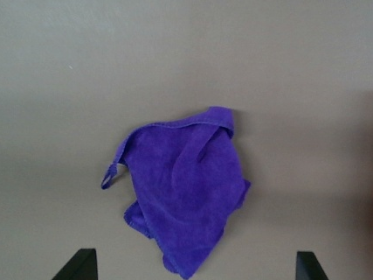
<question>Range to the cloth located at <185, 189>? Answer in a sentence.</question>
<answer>I'd say 35.0 cm.</answer>
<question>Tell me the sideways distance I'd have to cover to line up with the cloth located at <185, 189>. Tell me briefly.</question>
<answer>2.5 cm to the left.</answer>
